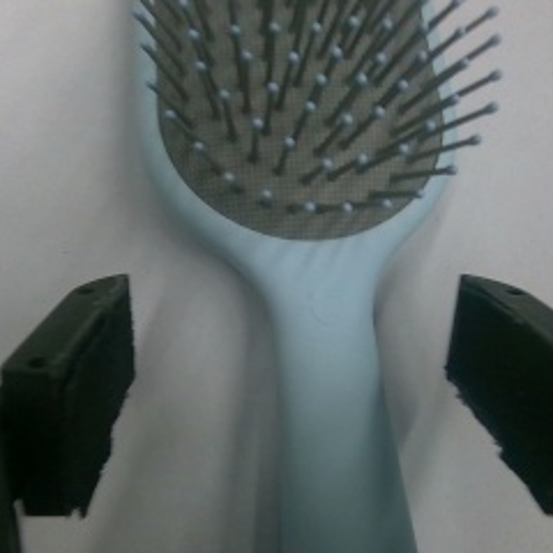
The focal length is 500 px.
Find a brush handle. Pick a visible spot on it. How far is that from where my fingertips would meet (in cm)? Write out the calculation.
Where the fingertips would meet: pixel (291, 309), depth ≈ 11.4 cm
Brush handle: pixel (342, 487), depth ≈ 9.2 cm
Forward = object depth - fingertip depth = 9.2 - 11.4 = -2.2 cm
Right of the fingertips ≈ 0.8 cm
Down from the fingertips ≈ 3.2 cm
Straight-line distance = sqrt(forward^2 + right^2 + down^2) = sqrt((-2.2)^2 + 0.8^2 + 3.2^2) = 4.0 cm
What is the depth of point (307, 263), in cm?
10.1
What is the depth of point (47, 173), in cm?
12.0
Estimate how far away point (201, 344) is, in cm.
11.4
